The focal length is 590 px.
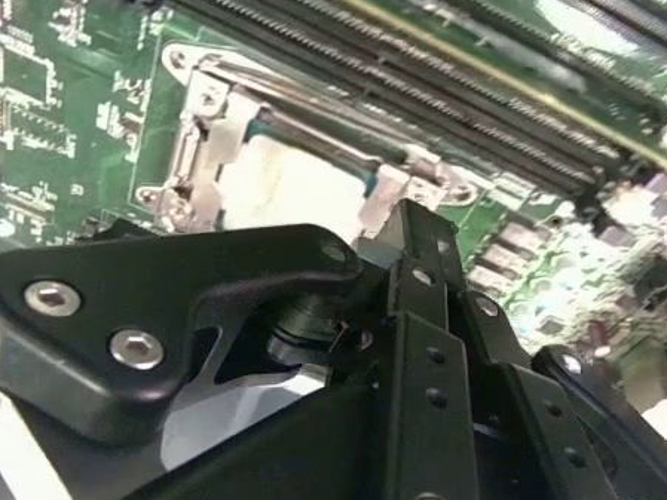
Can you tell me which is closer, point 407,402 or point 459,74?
point 407,402

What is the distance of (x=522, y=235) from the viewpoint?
0.19 meters

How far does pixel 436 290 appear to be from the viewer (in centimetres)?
11.9

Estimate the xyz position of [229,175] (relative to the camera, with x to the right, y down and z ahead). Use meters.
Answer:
(-0.033, -0.024, 0.194)

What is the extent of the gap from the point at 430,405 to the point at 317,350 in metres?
0.04

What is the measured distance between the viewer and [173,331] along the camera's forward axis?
79 mm

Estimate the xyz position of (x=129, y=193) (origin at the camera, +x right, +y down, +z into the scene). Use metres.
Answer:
(-0.072, -0.020, 0.217)

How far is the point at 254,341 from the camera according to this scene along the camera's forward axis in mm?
110

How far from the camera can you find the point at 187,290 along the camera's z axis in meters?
0.09

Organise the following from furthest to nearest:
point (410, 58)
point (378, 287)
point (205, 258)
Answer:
1. point (410, 58)
2. point (378, 287)
3. point (205, 258)

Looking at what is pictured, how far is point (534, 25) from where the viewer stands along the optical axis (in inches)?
5.91

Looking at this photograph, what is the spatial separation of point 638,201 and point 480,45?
61mm

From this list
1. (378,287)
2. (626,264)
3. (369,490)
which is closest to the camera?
(369,490)

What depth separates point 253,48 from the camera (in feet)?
0.56

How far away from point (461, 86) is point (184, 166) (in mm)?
92

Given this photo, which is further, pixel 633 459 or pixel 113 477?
pixel 633 459

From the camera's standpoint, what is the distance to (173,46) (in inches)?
6.90

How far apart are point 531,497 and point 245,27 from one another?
139 millimetres

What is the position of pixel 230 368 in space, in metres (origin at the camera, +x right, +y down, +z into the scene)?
(-0.018, 0.021, 0.104)

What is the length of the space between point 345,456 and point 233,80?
129 mm

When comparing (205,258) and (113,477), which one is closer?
(113,477)

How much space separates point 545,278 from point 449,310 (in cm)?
9.1

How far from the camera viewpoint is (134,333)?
76mm
